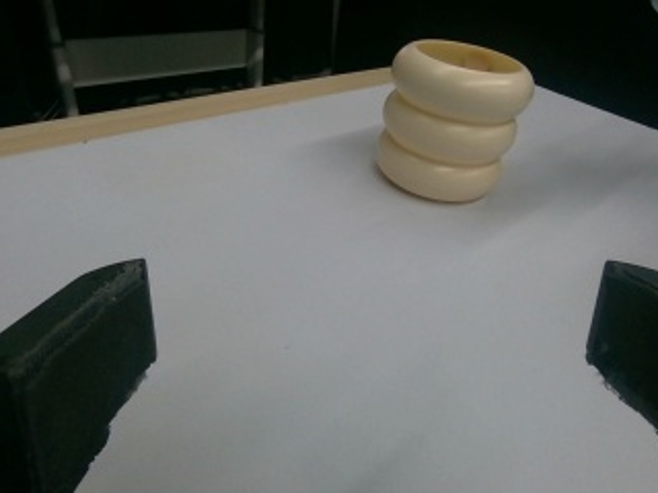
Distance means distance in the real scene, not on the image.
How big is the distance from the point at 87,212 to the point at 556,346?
0.952 feet

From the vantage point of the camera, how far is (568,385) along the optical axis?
224mm

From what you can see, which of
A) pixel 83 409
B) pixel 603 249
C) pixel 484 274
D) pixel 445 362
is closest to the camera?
pixel 83 409

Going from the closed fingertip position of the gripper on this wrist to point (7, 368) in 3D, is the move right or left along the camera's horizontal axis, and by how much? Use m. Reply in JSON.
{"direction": "left", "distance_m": 0.048}

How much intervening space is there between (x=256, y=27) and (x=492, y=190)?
1635 millimetres

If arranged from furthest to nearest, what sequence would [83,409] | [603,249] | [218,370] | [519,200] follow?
[519,200] → [603,249] → [218,370] → [83,409]

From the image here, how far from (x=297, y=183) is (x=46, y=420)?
0.292m

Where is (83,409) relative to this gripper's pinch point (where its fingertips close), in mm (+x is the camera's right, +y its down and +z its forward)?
(-46, 16, -49)

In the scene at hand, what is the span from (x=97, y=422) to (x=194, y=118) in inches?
16.95

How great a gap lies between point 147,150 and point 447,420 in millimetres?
289

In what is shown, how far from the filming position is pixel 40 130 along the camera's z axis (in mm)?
395

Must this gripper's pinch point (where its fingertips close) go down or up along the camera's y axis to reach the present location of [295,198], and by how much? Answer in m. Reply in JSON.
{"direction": "up", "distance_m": 0.043}

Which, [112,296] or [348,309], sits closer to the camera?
[112,296]

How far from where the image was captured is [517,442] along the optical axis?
195 millimetres

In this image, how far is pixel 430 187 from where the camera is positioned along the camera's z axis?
0.334m

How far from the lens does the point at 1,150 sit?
357mm

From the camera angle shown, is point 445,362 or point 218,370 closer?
point 218,370

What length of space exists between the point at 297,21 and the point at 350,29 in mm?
720

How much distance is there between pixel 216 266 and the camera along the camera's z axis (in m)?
0.258

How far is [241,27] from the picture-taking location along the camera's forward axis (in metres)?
1.748

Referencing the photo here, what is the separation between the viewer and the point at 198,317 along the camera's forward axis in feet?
0.743

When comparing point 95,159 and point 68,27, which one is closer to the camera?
point 95,159

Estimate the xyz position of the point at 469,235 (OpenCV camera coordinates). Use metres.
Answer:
(0.101, -0.008, 0.318)

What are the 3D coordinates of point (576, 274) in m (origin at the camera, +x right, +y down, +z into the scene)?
(0.167, 0.019, 0.299)

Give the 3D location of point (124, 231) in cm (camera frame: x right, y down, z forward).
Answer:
(-12.4, -0.9, 27.1)

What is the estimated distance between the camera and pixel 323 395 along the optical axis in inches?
7.91

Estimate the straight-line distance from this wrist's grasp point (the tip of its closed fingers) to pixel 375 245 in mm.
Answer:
181
